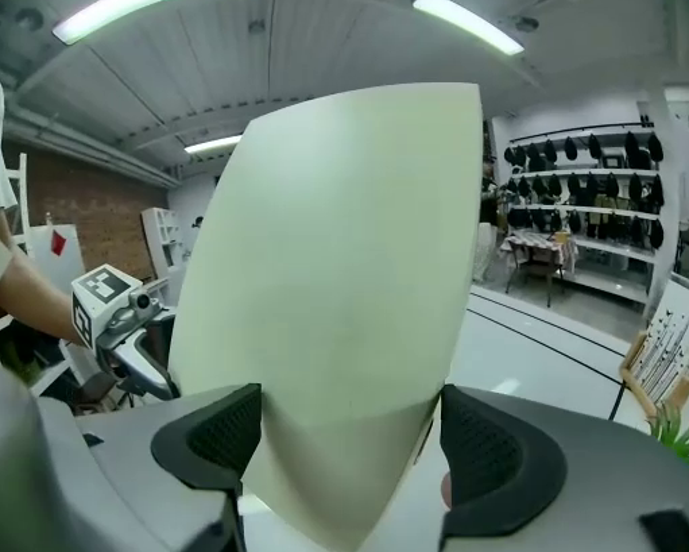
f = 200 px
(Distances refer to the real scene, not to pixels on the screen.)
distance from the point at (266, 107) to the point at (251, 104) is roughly 0.2 m
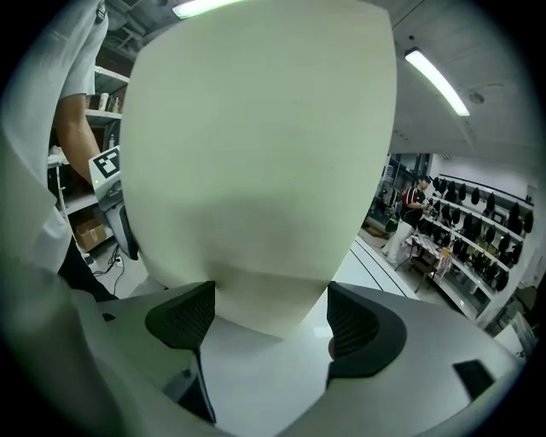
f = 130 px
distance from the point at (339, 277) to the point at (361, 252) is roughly 0.2 m
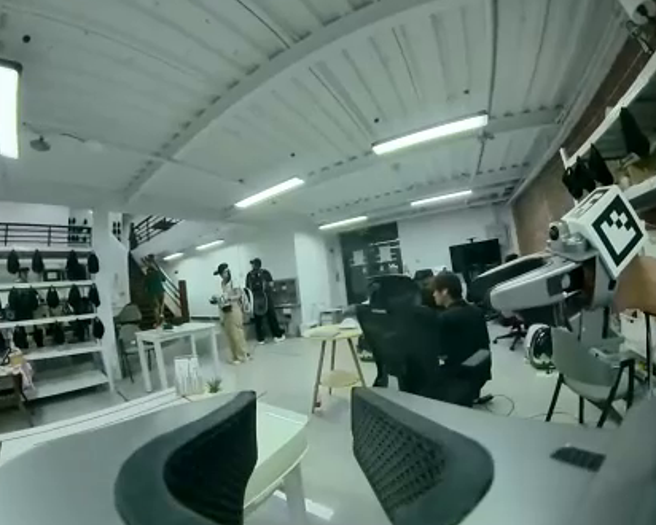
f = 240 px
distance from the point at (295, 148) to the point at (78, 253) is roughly 3.1 m
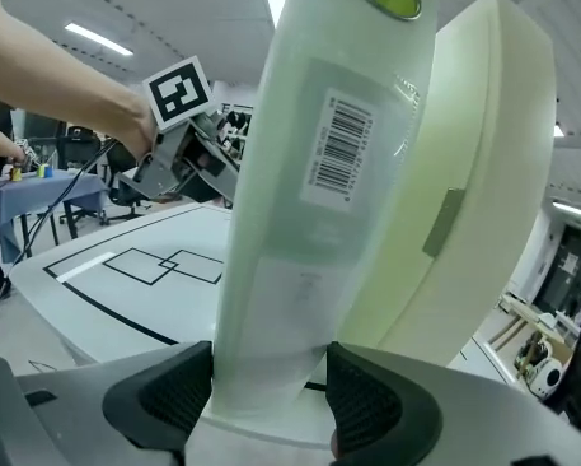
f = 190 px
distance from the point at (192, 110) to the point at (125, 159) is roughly 2.1 m
